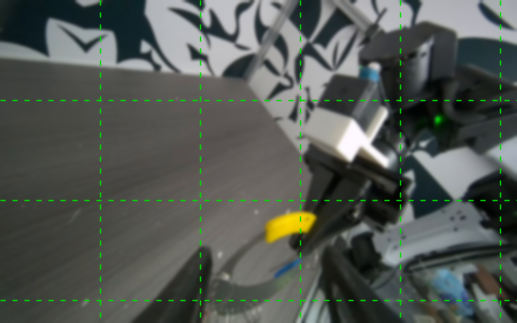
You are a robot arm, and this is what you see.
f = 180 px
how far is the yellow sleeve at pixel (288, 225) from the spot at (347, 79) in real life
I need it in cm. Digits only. 10.5
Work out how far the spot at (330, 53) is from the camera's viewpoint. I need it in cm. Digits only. 68.9
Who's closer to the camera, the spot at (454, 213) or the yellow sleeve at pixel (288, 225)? yellow sleeve at pixel (288, 225)
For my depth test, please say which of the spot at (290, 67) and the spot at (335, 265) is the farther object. spot at (290, 67)
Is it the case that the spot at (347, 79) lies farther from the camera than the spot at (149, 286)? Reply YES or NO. NO
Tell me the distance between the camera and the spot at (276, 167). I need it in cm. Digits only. 62.7
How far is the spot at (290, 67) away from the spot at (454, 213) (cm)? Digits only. 68.9
